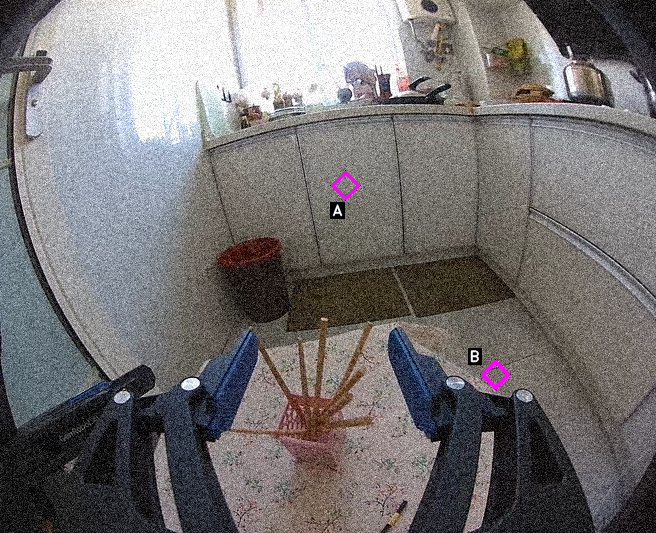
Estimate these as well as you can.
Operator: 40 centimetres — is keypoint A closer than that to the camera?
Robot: Nope.
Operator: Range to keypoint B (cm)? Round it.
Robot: 60
